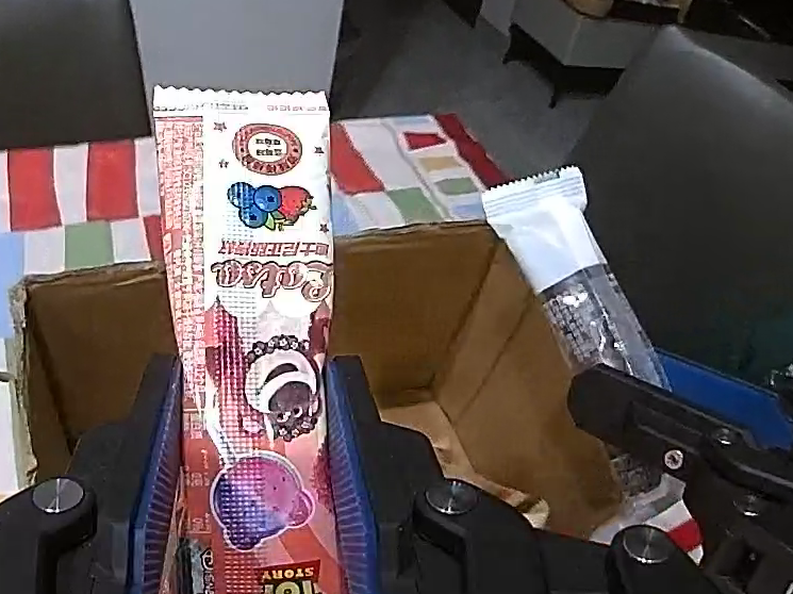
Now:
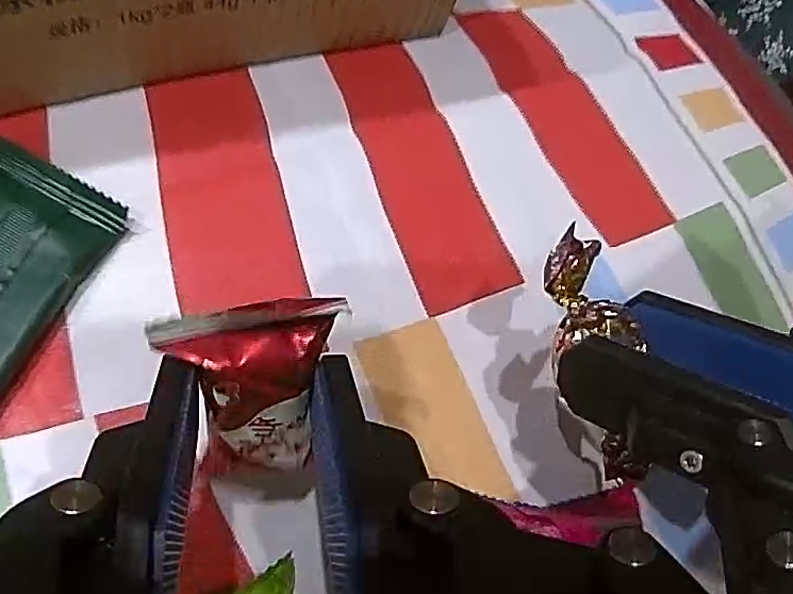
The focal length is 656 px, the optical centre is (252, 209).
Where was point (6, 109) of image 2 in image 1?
out of view
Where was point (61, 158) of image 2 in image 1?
out of view
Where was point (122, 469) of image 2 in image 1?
on the gripper
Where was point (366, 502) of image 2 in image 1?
on the gripper
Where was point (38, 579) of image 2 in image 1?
on the gripper
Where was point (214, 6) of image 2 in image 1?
out of view
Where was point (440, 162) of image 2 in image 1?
out of view
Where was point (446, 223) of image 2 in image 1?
out of view
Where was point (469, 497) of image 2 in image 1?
on the gripper
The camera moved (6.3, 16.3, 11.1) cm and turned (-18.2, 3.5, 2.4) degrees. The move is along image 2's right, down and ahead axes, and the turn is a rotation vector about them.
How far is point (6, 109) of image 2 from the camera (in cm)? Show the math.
Same point in image 1: out of view, so can't triangulate
Depth by eye ≈ 20.0 cm
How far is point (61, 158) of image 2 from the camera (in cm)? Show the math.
Same point in image 1: out of view, so can't triangulate
Depth by eye ≈ 19.8 cm
